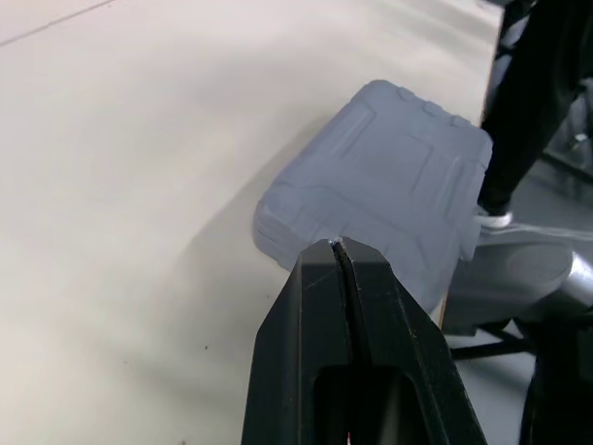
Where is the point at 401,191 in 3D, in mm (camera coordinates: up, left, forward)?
(19, -67, 245)

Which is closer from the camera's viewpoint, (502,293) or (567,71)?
(502,293)

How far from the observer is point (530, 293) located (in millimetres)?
409

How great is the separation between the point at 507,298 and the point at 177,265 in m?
0.372

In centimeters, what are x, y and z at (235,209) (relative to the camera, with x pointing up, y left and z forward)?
(0.8, 3.9, 24.9)

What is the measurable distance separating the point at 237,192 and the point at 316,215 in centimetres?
6.7

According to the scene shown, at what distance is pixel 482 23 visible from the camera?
611 millimetres

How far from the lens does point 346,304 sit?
2.64 inches

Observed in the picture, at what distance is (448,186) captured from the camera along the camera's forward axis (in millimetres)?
262

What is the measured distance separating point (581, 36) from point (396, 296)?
3.817ft

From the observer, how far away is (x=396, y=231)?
22.2 cm

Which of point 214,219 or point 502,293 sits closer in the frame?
point 214,219

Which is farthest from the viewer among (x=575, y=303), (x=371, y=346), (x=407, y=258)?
(x=575, y=303)

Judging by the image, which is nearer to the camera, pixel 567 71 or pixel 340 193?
pixel 340 193

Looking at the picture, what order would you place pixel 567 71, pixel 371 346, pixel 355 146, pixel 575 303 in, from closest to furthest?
pixel 371 346 → pixel 355 146 → pixel 575 303 → pixel 567 71

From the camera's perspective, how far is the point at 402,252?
0.213 m

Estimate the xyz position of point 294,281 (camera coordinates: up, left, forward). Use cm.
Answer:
(-1.1, 0.0, 7.4)

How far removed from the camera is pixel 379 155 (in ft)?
0.866

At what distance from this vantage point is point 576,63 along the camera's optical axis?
3.096 feet

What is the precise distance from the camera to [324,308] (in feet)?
0.211

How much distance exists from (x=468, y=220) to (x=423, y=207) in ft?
0.108

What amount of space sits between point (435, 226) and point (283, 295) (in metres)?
0.181

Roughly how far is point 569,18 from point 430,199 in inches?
38.35
